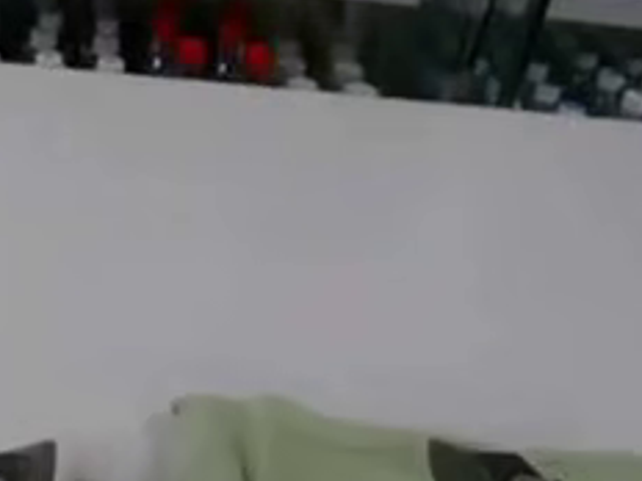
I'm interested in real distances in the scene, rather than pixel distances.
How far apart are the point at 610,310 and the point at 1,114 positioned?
256 millimetres

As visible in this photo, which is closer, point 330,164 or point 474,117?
point 330,164

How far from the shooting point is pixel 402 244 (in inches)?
14.25

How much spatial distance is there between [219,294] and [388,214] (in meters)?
0.098

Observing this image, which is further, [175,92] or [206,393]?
[175,92]

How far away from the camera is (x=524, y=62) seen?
0.977 m

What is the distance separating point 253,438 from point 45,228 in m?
0.117

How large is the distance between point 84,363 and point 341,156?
0.184 metres

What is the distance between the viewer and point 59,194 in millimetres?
335

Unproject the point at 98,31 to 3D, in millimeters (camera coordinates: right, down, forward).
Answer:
(-261, -244, 1040)

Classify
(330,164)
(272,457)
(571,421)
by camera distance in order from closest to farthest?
(272,457) < (571,421) < (330,164)

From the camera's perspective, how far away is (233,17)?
1.108 m

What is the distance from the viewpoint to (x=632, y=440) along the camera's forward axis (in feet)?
0.969

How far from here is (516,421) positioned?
0.289 metres

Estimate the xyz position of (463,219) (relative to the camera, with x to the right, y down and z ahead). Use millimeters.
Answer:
(57, -9, 388)

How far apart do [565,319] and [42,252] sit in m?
0.187

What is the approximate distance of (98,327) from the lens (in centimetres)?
27.8

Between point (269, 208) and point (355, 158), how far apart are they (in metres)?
0.068

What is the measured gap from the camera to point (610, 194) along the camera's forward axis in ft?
1.434

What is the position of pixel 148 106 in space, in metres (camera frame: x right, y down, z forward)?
(-0.080, -0.062, 0.414)

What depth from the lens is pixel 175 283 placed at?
307 mm

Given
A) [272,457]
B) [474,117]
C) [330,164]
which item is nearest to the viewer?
[272,457]

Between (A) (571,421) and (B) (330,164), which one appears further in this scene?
(B) (330,164)
